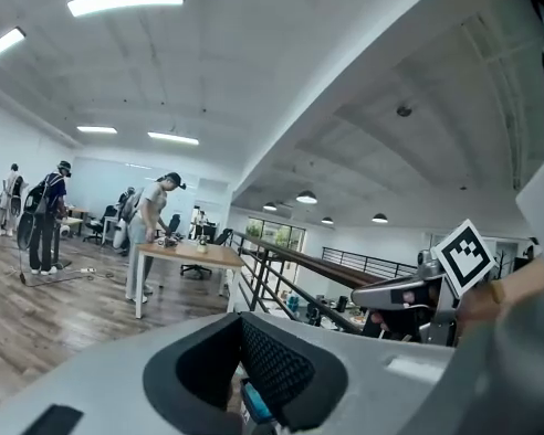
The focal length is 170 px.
Q1. Depth reading at the table seen at (187, 257)?
A1. Approx. 1.33 m

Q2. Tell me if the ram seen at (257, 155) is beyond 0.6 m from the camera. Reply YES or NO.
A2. Ram not visible

